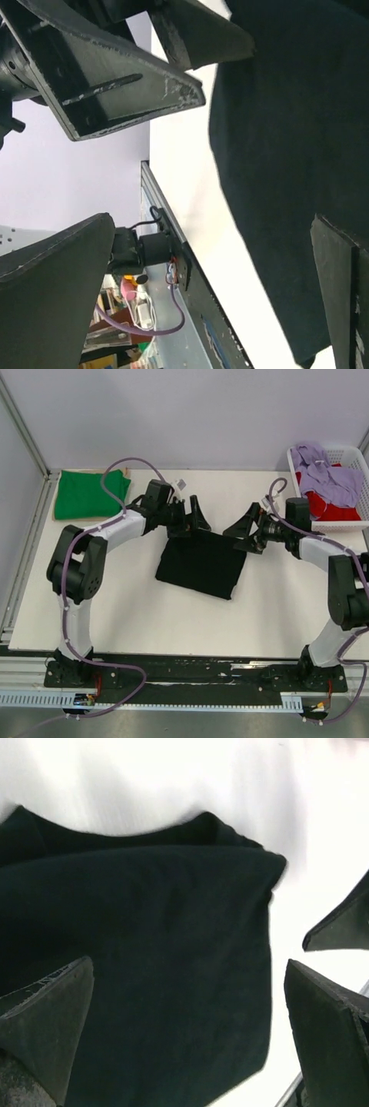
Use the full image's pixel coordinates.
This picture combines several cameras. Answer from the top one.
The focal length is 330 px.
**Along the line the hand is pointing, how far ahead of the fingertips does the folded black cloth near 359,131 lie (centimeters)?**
Roughly 7.9 cm ahead of the tips.

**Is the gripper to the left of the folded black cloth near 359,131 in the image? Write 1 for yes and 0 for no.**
1

